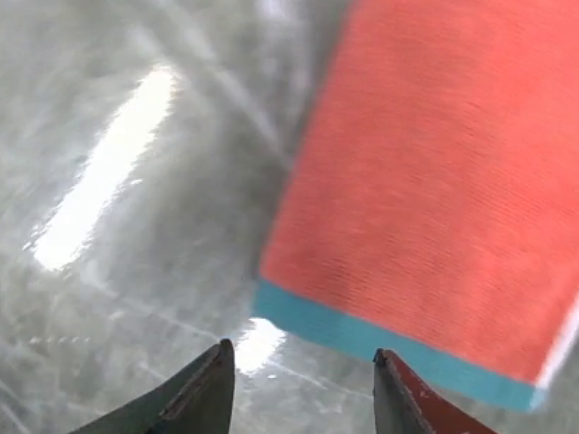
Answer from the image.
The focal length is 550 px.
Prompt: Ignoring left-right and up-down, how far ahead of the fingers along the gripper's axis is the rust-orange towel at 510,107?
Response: 95mm

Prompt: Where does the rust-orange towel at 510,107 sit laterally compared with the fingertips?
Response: 70mm to the right

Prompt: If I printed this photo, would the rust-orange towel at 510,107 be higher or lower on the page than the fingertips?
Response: higher

